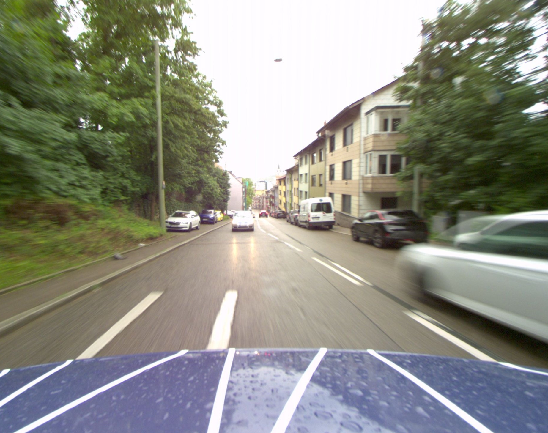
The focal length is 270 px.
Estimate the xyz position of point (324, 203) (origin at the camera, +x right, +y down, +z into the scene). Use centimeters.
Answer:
(364, -103, 2135)

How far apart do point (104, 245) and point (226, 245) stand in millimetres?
5668

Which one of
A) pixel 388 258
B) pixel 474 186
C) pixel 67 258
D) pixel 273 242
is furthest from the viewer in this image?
pixel 273 242

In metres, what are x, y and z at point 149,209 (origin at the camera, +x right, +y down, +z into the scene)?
(-9.50, -0.54, 19.28)

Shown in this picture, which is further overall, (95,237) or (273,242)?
(273,242)

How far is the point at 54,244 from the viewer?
23.2 ft

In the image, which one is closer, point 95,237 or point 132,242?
point 95,237

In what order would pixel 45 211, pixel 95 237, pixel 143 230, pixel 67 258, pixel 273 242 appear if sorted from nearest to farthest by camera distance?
1. pixel 67 258
2. pixel 45 211
3. pixel 95 237
4. pixel 143 230
5. pixel 273 242

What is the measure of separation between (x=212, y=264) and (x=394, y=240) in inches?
268

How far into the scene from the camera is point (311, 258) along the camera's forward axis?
946 cm

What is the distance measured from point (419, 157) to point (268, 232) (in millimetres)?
10626

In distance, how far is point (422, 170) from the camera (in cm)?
1248

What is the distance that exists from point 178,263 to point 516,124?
36.5ft

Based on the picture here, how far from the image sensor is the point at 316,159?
109ft

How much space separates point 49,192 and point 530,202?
15291 millimetres

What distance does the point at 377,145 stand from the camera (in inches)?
728

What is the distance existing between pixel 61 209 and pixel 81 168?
10.9 ft

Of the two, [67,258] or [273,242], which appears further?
[273,242]

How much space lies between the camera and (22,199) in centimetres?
667

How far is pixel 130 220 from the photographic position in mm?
13074

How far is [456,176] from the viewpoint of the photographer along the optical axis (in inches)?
454

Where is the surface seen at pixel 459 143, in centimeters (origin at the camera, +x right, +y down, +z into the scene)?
(668, -272, 1119)

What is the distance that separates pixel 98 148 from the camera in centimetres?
1015
